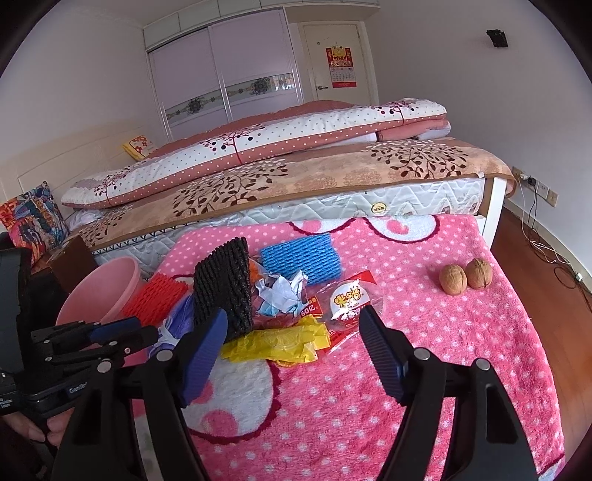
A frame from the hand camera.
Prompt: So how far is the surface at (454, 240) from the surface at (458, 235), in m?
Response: 0.013 m

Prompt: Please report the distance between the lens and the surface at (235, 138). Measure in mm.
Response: Somewhere near 711 mm.

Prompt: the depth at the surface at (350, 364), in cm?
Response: It's 18.0 cm away.

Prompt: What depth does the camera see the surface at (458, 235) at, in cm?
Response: 27.5 cm.

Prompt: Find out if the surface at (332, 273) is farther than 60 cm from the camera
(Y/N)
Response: N

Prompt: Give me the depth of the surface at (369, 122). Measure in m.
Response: The camera is 0.680 m from the surface at (369, 122).

